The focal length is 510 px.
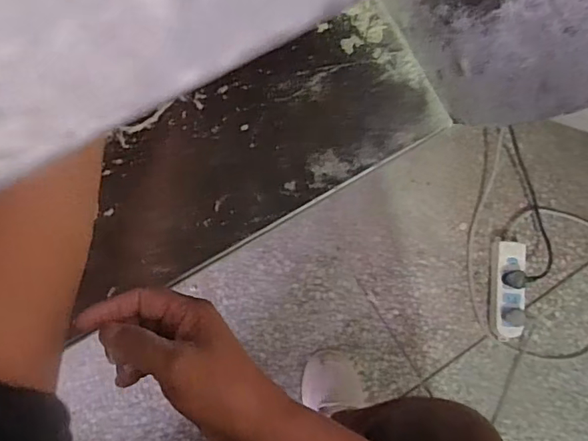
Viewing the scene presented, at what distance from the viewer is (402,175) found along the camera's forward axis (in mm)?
918

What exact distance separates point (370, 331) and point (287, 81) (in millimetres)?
546

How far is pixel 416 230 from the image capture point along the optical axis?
0.91 meters

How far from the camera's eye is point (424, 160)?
91.9cm

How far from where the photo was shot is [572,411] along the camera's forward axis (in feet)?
2.94

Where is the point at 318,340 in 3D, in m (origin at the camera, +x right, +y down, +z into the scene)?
(0.042, 0.208, 0.868)

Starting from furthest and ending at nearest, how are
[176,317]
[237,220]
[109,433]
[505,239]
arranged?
[505,239] > [109,433] > [237,220] > [176,317]

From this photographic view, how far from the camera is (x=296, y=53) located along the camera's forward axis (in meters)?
0.46

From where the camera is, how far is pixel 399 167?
917 mm

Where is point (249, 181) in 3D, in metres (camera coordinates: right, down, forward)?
(-0.037, -0.033, 0.436)

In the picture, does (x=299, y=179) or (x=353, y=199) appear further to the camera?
(x=353, y=199)

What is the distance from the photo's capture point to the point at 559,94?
331 millimetres

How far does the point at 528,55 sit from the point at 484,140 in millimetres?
640

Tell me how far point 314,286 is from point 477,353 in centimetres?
31.8

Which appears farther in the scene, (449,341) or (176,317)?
(449,341)

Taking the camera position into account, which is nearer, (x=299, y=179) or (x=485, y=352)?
(x=299, y=179)

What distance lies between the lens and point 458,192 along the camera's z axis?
3.006 feet

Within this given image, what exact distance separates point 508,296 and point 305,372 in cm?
37.5

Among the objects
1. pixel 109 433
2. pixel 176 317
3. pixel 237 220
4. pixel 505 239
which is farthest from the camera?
pixel 505 239

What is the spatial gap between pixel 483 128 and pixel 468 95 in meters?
0.57

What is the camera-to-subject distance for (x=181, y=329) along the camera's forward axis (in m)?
0.33

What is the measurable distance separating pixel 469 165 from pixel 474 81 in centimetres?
55.6

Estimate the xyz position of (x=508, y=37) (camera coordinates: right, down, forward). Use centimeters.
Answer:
(14.3, -12.2, 34.4)
